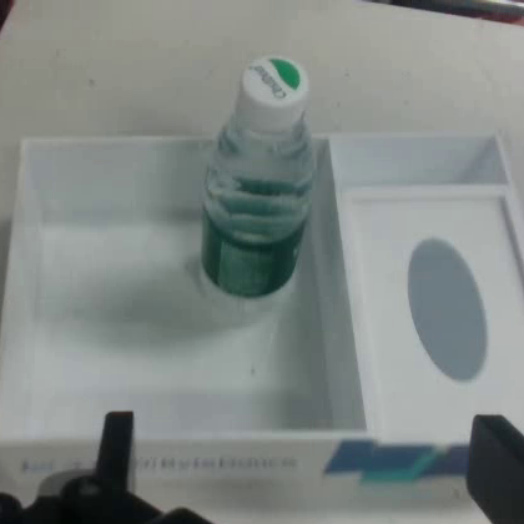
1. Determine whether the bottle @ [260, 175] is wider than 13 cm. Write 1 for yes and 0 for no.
0
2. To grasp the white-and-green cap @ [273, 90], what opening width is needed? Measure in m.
0.034 m
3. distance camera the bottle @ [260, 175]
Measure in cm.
39.9 cm
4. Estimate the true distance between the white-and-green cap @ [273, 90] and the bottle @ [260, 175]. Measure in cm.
4.7 cm
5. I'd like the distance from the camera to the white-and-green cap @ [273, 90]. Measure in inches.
14.6 in
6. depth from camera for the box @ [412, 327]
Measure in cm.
41.5 cm
